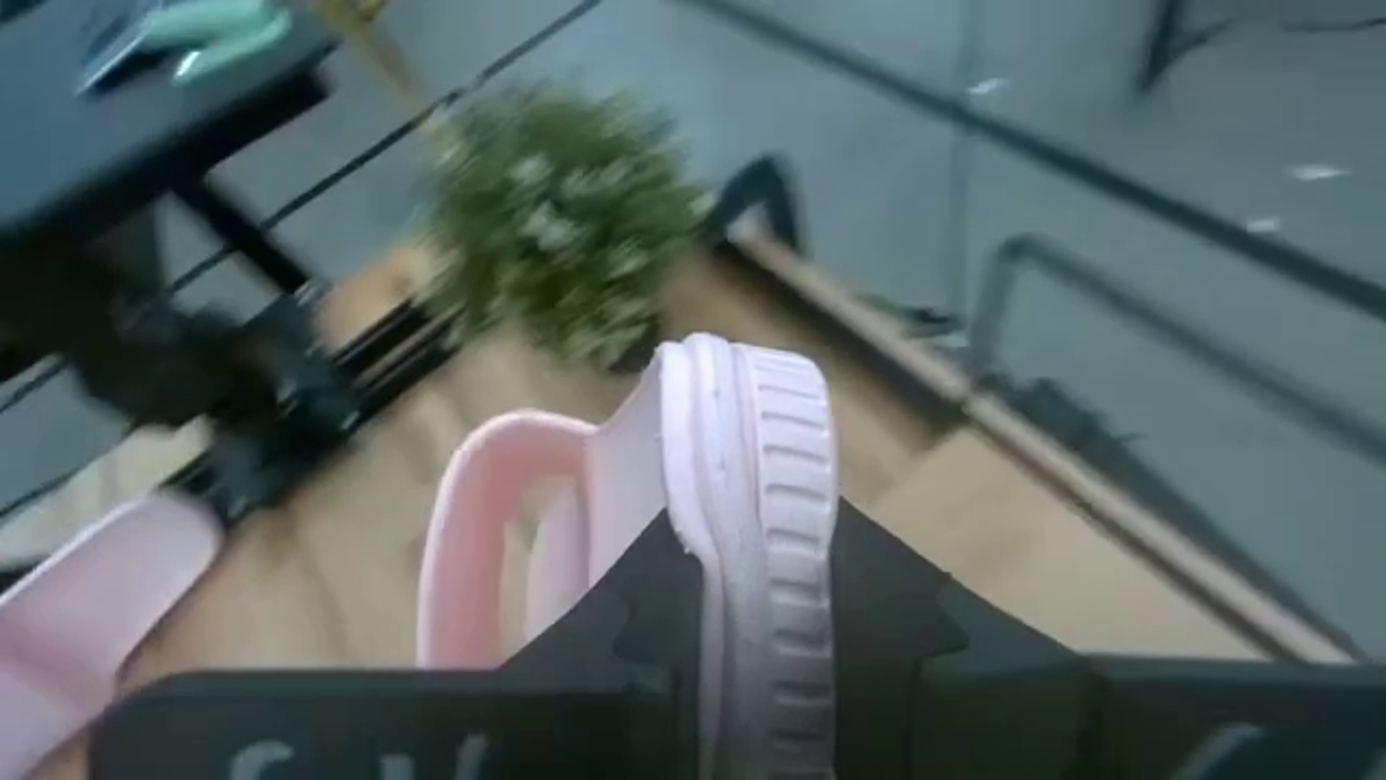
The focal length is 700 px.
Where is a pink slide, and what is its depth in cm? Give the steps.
Position in the image: (89, 603)
Endpoints: (42, 567), (121, 664)
Apparent span = √((121 − 42)² + (664 − 567)²) = 125 px
Real span ≈ 9.1 cm
Depth = focal length × real span ÷ apparent span = 700 × 9.1 ÷ 125 = 51.0 cm
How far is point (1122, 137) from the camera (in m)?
1.581
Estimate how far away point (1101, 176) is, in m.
1.541
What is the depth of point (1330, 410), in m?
1.162
